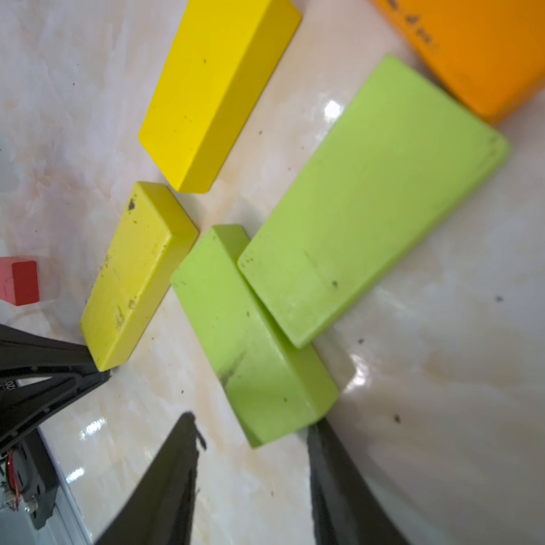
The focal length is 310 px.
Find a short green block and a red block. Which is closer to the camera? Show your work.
Short green block: at (250, 329), depth ≈ 9.0 cm
Red block: at (12, 280), depth ≈ 21.7 cm
Compare the depths: 9.0 < 21.7
Closer to the camera: short green block
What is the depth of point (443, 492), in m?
0.078
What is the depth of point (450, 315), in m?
0.073
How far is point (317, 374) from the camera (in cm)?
8.8
